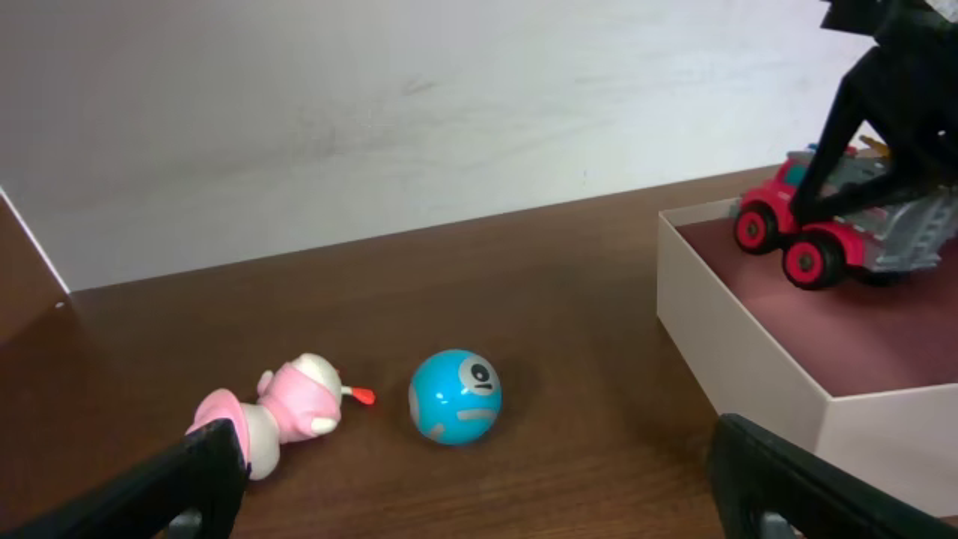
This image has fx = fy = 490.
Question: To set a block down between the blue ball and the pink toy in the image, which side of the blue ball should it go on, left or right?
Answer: left

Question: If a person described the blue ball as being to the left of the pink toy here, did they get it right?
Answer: no

